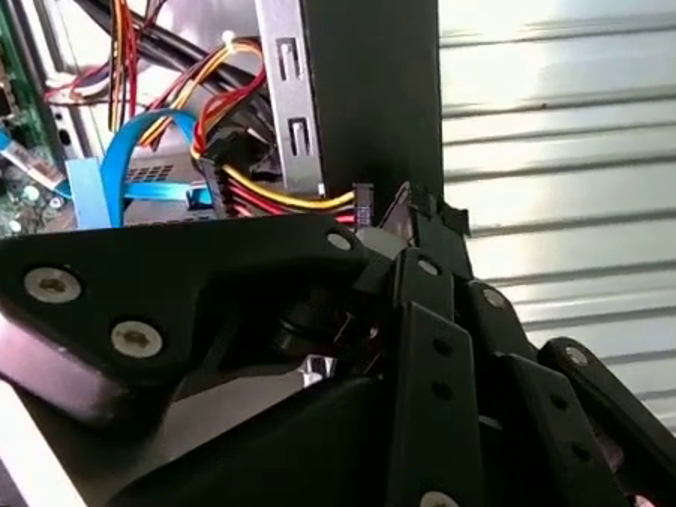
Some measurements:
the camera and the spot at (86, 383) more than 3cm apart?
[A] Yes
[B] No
[A] Yes
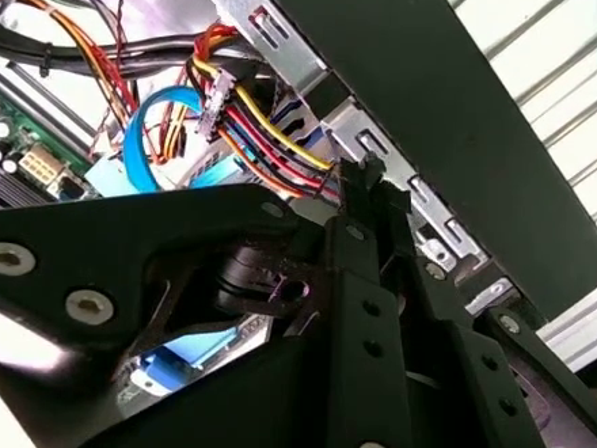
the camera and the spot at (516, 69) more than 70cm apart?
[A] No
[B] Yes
[A] No
